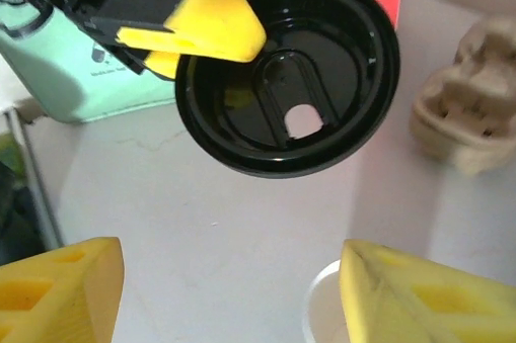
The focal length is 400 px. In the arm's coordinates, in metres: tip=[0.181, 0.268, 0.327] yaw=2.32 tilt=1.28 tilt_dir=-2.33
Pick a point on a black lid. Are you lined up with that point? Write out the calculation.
Black lid: pixel (327, 57)
Where the gripper would land if it went straight down: below the picture
Error right in the picture: about 0.037 m
Error up in the picture: about 0.091 m
Picture right, in the arm's axes = (cos(yaw), sin(yaw)) = (cos(2.32), sin(2.32)) = (-0.681, 0.732)
Picture up, in the arm's axes = (-sin(yaw), cos(yaw)) = (-0.732, -0.681)
Move = error right * picture right + error up * picture up = 0.037 * (-0.681, 0.732) + 0.091 * (-0.732, -0.681) = (-0.092, -0.035) m
Goal = tip + move = (0.181, 0.268) + (-0.092, -0.035) = (0.089, 0.233) m
Distance to move = sqrt((-0.092)^2 + (-0.035)^2) = 0.098 m
Lined up (within 0.02 m)? 0.098 >= 0.02, so no
